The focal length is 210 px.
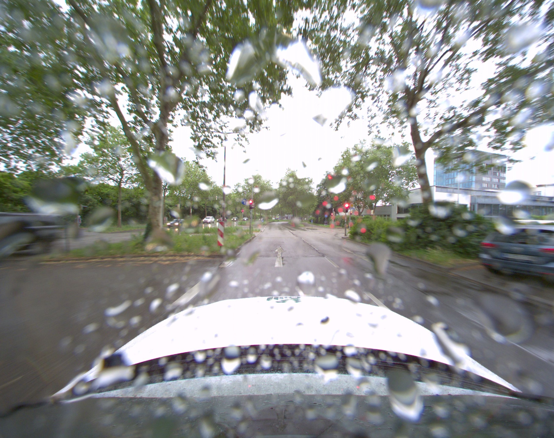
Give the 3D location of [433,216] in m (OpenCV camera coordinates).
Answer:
(6.78, -0.07, 9.23)

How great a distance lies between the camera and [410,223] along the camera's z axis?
32.5 feet

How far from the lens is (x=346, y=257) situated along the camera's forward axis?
8.12 m

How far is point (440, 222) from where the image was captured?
29.1 feet

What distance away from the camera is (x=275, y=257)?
26.8 feet

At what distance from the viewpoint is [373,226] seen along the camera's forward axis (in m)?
13.5

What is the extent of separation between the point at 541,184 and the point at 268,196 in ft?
280

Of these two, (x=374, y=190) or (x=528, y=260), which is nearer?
(x=528, y=260)

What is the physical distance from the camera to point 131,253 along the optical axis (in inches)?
336

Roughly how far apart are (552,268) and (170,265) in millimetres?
10180

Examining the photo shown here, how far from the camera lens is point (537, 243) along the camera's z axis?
4.94 metres

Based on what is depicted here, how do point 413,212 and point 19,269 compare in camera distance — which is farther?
point 413,212

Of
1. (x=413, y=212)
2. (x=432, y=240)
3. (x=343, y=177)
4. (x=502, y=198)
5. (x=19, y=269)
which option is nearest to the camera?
(x=19, y=269)

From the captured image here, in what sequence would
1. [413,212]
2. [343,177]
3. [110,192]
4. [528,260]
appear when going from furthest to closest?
[343,177], [110,192], [413,212], [528,260]

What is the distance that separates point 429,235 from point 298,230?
1846cm

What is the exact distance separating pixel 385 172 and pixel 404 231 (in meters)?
35.6

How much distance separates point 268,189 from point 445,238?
157 feet

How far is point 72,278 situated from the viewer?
18.1ft

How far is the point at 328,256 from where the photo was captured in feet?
26.8

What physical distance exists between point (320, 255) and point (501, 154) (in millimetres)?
11547

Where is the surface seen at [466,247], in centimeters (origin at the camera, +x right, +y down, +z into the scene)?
(722, 112, 805)

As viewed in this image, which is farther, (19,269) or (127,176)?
(127,176)

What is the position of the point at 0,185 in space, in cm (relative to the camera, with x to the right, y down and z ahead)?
(-2474, -282, 1828)
